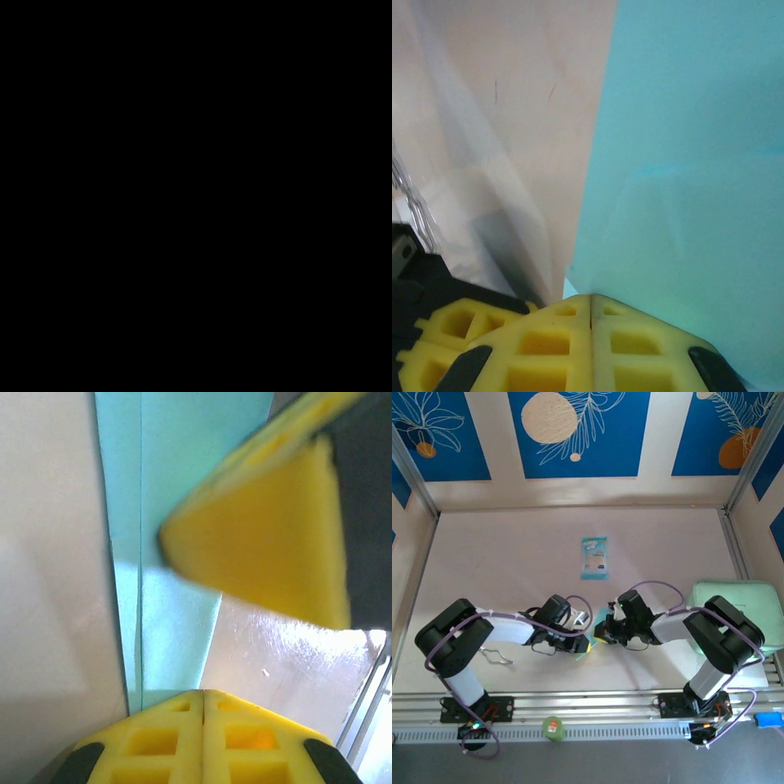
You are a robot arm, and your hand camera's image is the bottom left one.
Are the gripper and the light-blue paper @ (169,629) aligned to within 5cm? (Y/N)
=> Y
